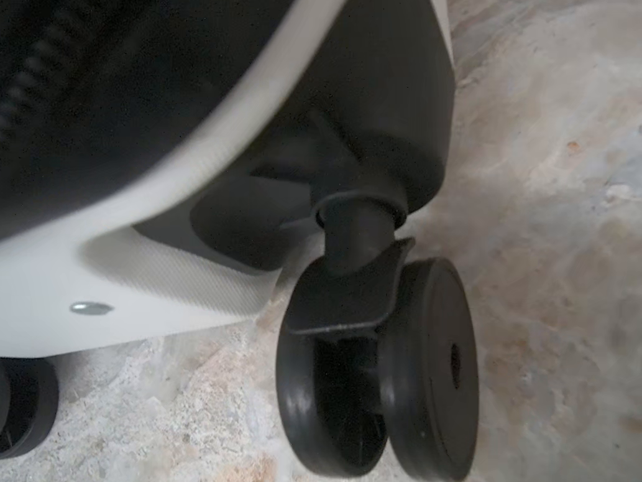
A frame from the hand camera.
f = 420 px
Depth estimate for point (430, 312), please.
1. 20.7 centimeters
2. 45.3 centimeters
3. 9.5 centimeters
3
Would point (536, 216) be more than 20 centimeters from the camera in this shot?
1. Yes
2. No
2
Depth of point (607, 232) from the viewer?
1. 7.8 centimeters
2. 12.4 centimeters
2
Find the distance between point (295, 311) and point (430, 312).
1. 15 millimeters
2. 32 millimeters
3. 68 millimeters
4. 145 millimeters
2
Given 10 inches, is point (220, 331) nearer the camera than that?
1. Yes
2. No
1
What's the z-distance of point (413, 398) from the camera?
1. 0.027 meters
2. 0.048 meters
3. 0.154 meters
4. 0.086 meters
4
